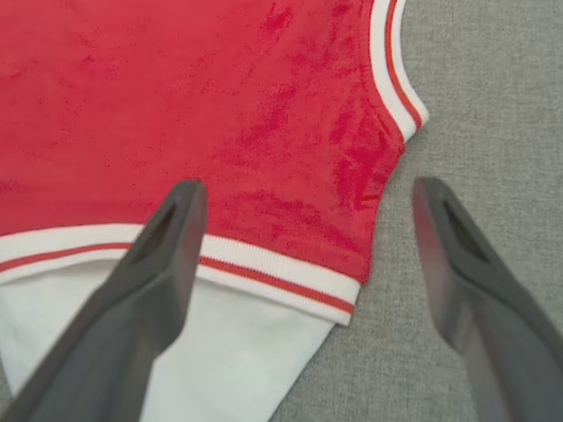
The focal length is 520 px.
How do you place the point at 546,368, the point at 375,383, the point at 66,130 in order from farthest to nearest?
the point at 66,130
the point at 375,383
the point at 546,368

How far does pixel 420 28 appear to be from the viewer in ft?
0.799

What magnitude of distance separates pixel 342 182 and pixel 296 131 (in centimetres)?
3.1

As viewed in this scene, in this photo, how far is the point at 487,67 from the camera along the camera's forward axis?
0.228 metres

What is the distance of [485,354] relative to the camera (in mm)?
73

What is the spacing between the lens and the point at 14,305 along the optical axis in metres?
0.192

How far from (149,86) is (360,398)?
15.8 cm

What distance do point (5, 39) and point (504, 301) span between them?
279 mm

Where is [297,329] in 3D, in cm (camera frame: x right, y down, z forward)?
(0.6, 3.9, 18.0)

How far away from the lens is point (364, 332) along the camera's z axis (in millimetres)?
180

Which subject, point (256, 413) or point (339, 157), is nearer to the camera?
point (256, 413)

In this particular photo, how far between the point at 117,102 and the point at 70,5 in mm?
81

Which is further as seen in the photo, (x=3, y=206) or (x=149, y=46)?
(x=149, y=46)

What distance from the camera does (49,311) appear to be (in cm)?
18.9

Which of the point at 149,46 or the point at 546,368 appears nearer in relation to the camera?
the point at 546,368

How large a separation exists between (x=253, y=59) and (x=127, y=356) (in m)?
0.188

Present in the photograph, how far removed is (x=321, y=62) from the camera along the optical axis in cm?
23.1

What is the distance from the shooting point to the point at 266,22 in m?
0.247

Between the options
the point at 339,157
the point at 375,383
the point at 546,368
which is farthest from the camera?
the point at 339,157

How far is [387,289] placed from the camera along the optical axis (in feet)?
0.609

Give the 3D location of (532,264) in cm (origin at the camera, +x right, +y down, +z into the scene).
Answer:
(8.9, 1.9, 18.5)

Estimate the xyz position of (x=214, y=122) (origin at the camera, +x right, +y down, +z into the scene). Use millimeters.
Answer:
(-28, -38, 220)

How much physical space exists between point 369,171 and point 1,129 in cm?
16.9
